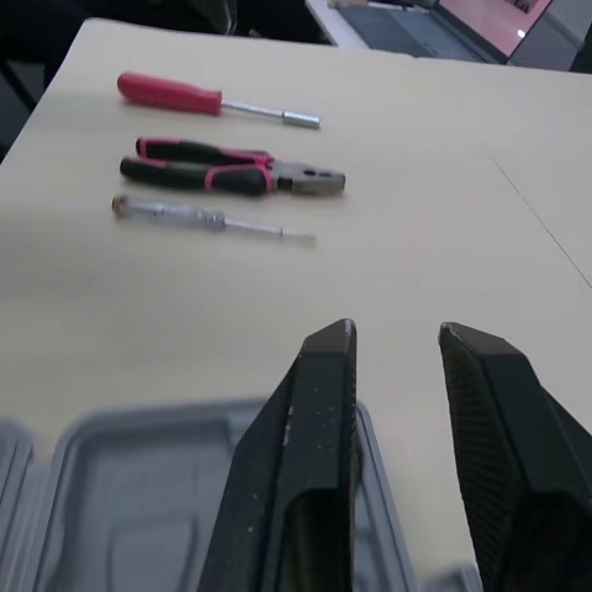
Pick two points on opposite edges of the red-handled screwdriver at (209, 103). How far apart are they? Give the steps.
True size ≈ 17.2 cm
Endpoints: (118, 84), (319, 126)
Size in pixels = sqrt((319 - 118)^2 + (126 - 84)^2) = 205 px
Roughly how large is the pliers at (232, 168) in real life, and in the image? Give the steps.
True size ≈ 15.1 cm
Endpoints: (123, 158), (344, 180)
Size in pixels = sqrt((344 - 123)^2 + (180 - 158)^2) = 222 px
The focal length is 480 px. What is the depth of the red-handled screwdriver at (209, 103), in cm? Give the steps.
Distance = focal length * true size / size in pixels = 480 * 17.2 / 205 = 40.3 cm
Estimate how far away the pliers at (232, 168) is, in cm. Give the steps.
Distance = focal length * true size / size in pixels = 480 * 15.1 / 222 = 32.6 cm
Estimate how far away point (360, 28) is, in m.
0.925
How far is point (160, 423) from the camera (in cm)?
18.9
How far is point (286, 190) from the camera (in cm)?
34.5
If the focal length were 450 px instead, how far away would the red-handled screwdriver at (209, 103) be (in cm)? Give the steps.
Distance = focal length * true size / size in pixels = 450 * 17.2 / 205 = 37.8 cm
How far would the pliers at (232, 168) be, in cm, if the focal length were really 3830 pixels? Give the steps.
Distance = focal length * true size / size in pixels = 3830 * 15.1 / 222 = 260.5 cm
